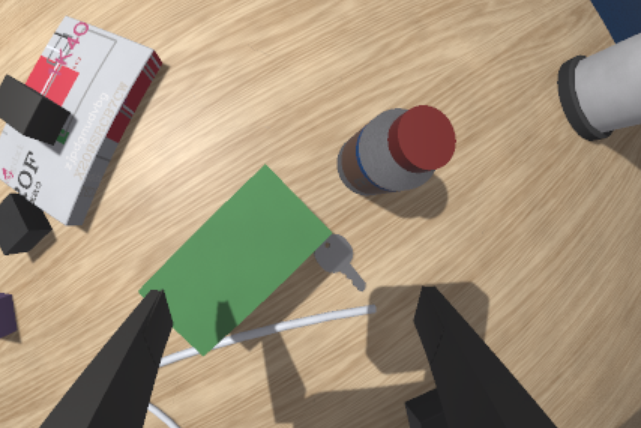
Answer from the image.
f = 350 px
the cube located at x=428, y=419 distance along gripper axis: 26 mm
claw alignment to the bottle located at x=397, y=150: Right 47 mm, then up 43 mm
tool-frame planar gripper move to the cube located at x=428, y=419: Right 97 mm, then down 145 mm
Euclidean distance to the key located at x=338, y=259 from fingertips: 117 mm
in-plane offset from the gripper's centerline to the block located at x=29, y=111: Left 157 mm, then up 67 mm
the block located at x=18, y=224 left/right of gripper: Left
gripper advance needed to reach the box located at x=92, y=126: 111 mm
